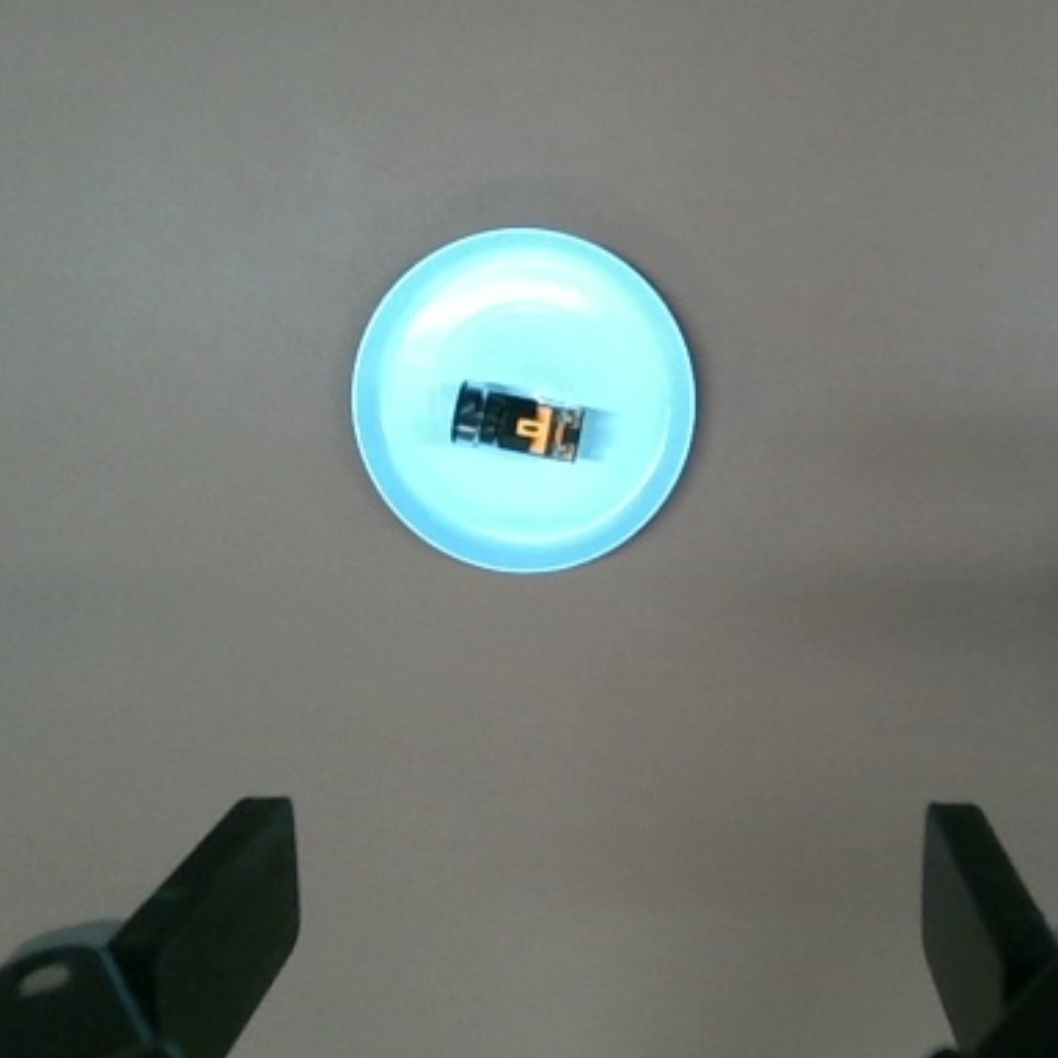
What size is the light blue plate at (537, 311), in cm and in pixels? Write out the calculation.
True size ≈ 18.5 cm
Opposite edges: (523, 229), (523, 570)
Size in the image = 570 − 229 = 341 px
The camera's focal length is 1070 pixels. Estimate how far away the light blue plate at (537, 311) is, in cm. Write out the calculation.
Distance from the camera = focal length × true size / size in the image = 1070 × 18.5 / 341 = 58.0 cm
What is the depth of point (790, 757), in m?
0.611
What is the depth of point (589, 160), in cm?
57.8
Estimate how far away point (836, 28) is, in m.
0.567
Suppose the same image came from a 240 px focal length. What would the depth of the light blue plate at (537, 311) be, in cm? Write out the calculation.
Distance from the camera = focal length × true size / size in the image = 240 × 18.5 / 341 = 13.0 cm
